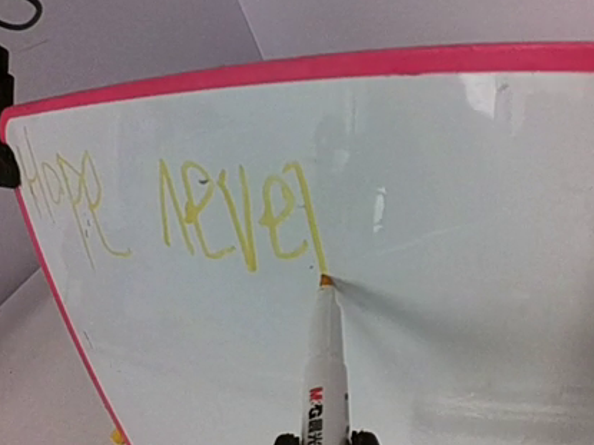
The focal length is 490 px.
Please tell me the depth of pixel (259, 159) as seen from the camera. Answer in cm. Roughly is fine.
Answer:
Approximately 14 centimetres.
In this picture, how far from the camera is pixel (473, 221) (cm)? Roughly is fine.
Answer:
Approximately 11 centimetres.
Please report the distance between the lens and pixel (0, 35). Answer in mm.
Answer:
Approximately 548 millimetres.
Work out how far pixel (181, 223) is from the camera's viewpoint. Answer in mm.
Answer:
Approximately 172 millimetres.
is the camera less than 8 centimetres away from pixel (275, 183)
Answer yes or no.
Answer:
No.
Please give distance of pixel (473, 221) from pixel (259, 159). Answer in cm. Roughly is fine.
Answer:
Approximately 6 centimetres.
